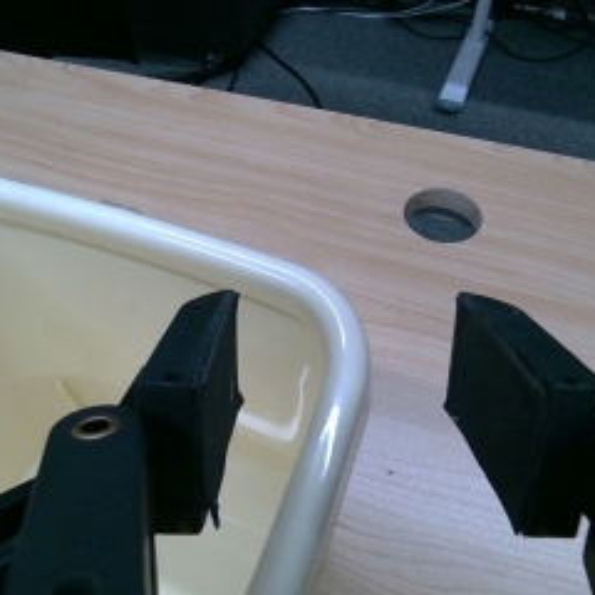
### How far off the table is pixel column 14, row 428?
Its height is 1.5 inches.

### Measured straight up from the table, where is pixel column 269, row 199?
Its height is 0.0 inches.

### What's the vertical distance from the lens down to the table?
The camera is at 10.0 inches.

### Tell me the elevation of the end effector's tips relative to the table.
I'd estimate 6.3 inches.

